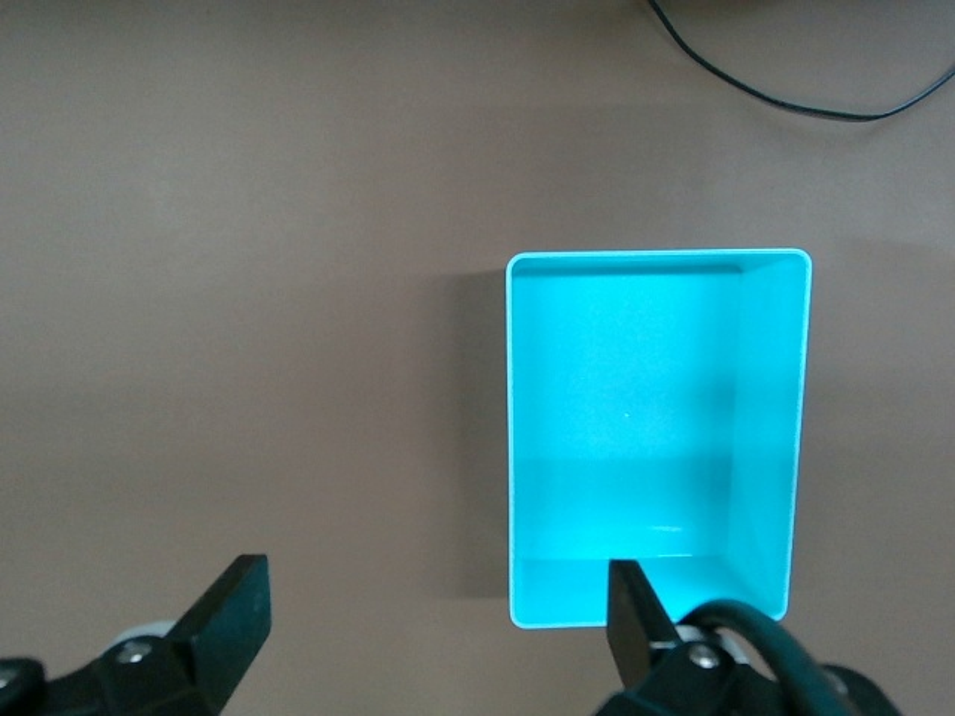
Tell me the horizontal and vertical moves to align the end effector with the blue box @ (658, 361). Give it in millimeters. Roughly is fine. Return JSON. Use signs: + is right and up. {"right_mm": 188, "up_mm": 12}
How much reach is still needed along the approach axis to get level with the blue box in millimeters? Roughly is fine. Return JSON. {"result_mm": 401}
